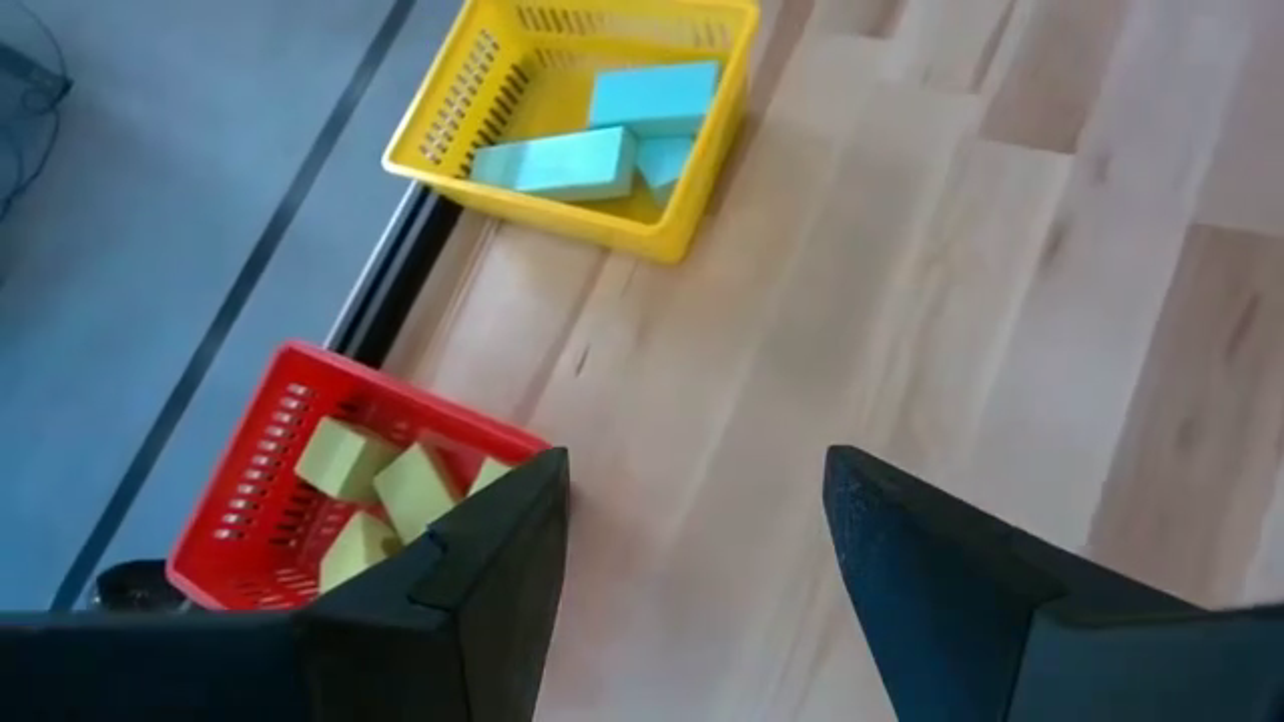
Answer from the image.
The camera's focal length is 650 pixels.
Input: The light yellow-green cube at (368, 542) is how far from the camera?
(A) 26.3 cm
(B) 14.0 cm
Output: A
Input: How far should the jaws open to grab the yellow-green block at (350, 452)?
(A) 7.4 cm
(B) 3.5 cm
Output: B
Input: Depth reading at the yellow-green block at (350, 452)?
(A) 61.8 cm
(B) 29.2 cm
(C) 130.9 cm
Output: B
